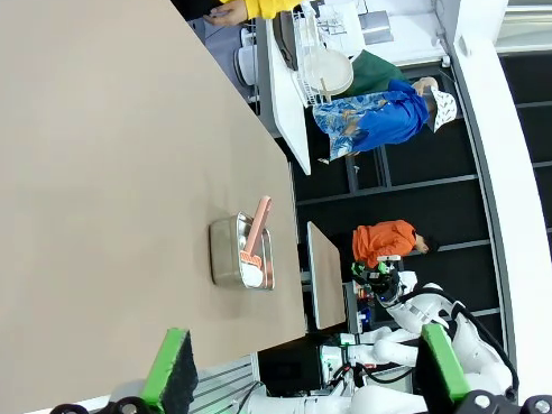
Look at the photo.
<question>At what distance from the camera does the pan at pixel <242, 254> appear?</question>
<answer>679 millimetres</answer>
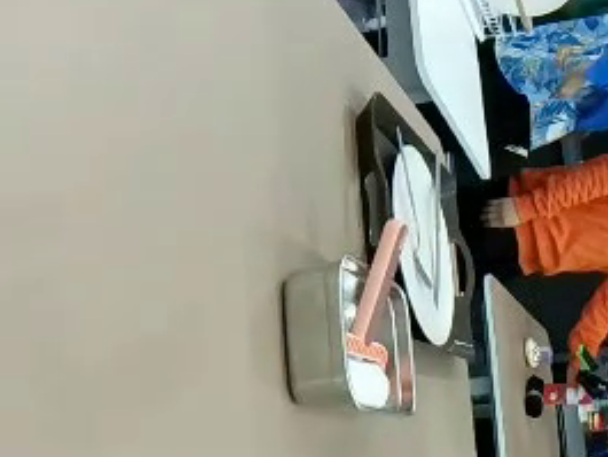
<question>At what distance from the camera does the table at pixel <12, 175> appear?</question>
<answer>396 millimetres</answer>
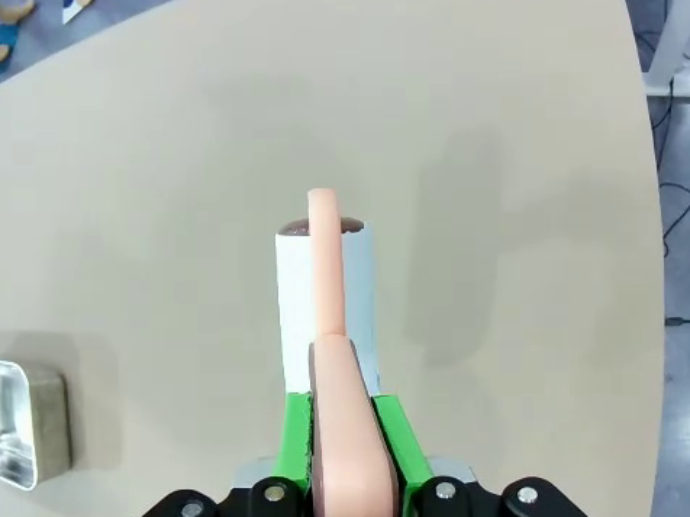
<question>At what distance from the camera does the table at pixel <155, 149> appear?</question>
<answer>444 millimetres</answer>
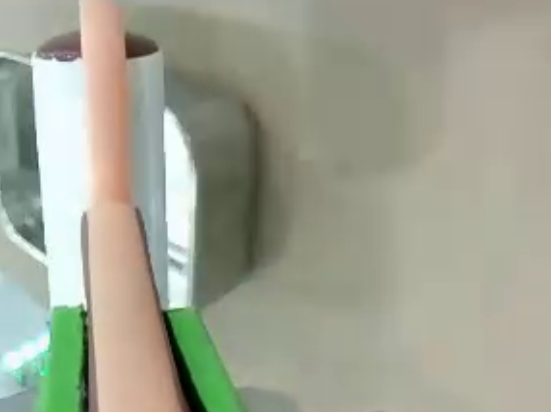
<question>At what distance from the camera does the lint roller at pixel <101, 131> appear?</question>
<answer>172 millimetres</answer>
